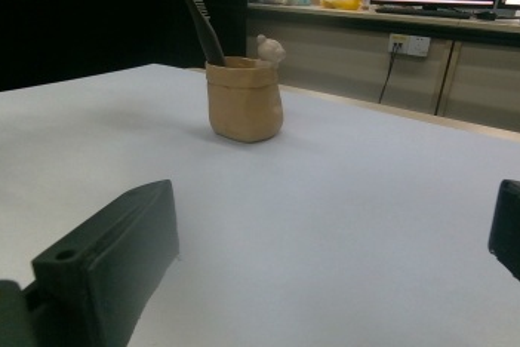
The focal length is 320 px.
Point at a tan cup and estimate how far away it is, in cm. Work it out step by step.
Pixel: (243, 91)
Edge pixels: (209, 101), (279, 96)
Size in pixels = √((279 - 209)² + (101 - 96)²) = 70 px
Real size ≈ 7.5 cm
Depth = focal length × real size / size in pixels = 320 × 7.5 / 70 = 34.3 cm
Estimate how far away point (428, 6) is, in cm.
162.3
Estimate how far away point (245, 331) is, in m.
0.160
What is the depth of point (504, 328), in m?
0.166
